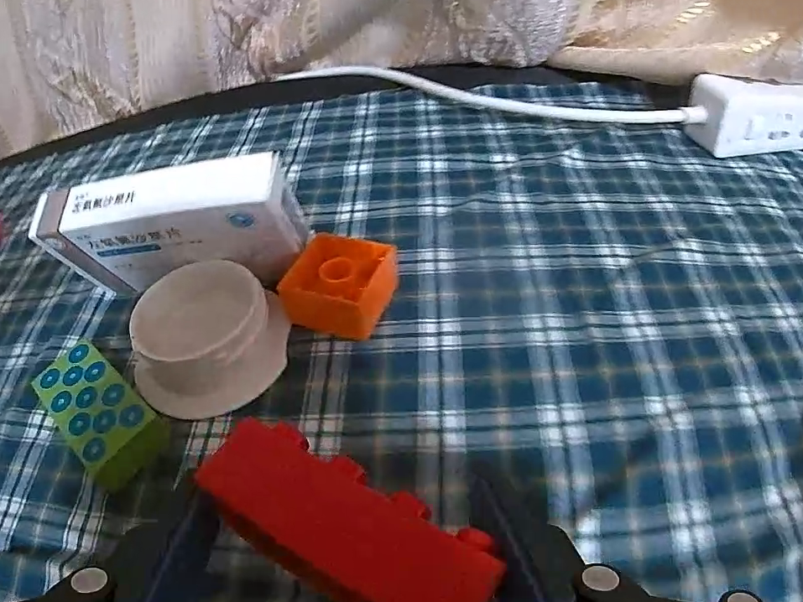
1. Is the width of the white cap located at x=208, y=333 smaller than 9 cm? Return a boolean.
True
2. To reach the white cap located at x=208, y=333, does the white power strip need to go left or right, judging by the image?
left
3. To head to the white power strip, should the white cap located at x=208, y=333 move down or up in the image?
up
